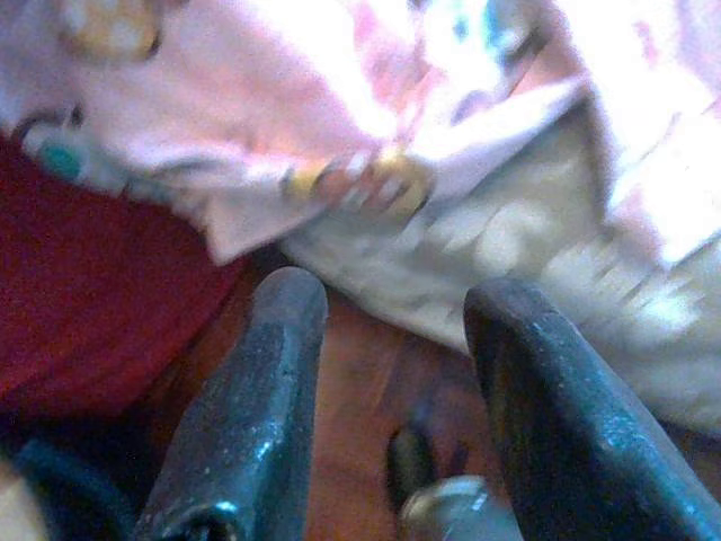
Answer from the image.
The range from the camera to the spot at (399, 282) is 428 mm.
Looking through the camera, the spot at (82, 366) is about 517 mm away.
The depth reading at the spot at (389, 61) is 247 mm.
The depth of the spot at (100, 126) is 273 mm.
